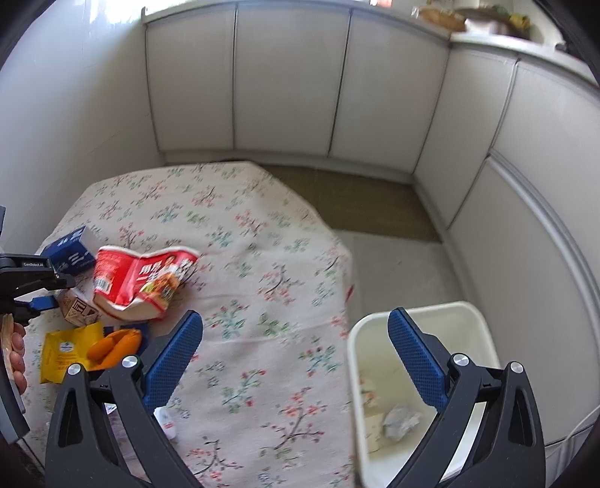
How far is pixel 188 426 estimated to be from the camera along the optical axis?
15.1 cm

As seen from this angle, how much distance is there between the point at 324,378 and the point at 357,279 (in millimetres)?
433

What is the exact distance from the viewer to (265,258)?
0.967 ft

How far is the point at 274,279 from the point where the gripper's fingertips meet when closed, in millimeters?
146

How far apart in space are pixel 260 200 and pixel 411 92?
75.7cm

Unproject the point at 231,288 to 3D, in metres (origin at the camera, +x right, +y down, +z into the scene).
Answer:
(-0.073, 0.046, 0.260)

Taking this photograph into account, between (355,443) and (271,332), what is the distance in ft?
0.476

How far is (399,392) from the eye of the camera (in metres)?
0.379

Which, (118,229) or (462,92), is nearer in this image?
(118,229)

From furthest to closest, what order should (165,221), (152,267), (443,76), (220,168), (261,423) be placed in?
(443,76)
(220,168)
(165,221)
(152,267)
(261,423)

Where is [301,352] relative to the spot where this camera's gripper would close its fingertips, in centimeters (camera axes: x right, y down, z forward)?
(0.6, 6.7, 8.7)

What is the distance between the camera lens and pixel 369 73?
0.623 metres

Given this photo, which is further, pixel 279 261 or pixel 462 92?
pixel 462 92

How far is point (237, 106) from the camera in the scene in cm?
75.4

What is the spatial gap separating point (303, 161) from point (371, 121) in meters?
0.336

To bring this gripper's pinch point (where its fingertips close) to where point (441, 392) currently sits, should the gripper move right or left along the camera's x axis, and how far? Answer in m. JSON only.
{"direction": "right", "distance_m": 0.046}

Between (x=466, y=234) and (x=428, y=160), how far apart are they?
1.282ft

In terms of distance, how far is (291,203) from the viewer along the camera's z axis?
0.462 meters

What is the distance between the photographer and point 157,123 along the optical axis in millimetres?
792

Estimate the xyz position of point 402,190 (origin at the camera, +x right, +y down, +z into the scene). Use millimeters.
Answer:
(484, -258, 935)

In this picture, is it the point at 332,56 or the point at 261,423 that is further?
the point at 332,56

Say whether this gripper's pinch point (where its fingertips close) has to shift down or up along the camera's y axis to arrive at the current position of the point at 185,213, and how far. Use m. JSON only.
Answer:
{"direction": "up", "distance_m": 0.091}

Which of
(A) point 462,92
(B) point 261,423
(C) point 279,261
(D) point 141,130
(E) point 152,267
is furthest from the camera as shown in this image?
(D) point 141,130

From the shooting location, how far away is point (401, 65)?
0.573m

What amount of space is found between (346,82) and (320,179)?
0.417m

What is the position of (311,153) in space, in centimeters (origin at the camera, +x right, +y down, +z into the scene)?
(7.1, -39.4, 90.3)

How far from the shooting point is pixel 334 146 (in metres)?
0.870
